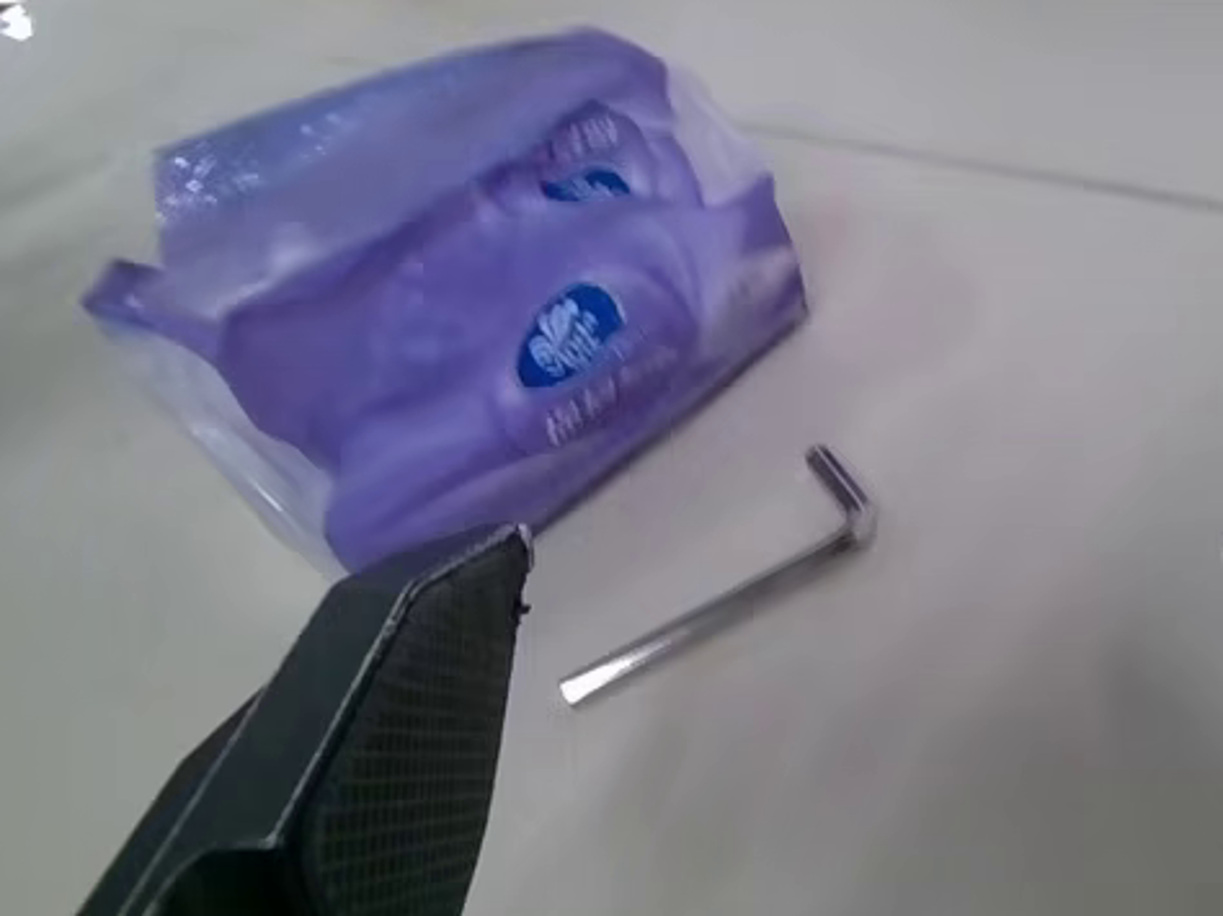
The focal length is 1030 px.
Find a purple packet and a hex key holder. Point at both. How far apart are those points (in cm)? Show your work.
Purple packet: at (457, 277), depth: about 21.3 cm
Hex key holder: at (808, 563), depth: about 19.7 cm
Offset in the image plane: about 9.3 cm
Depth offset = 21.3 - 19.7 = 1.6 cm
Distance = sqrt(offset in the image plane^2 + depth offset^2) = sqrt(9.3^2 + 1.6^2) = 9.4 cm
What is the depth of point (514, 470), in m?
0.21
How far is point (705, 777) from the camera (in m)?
0.17
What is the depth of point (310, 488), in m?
0.20
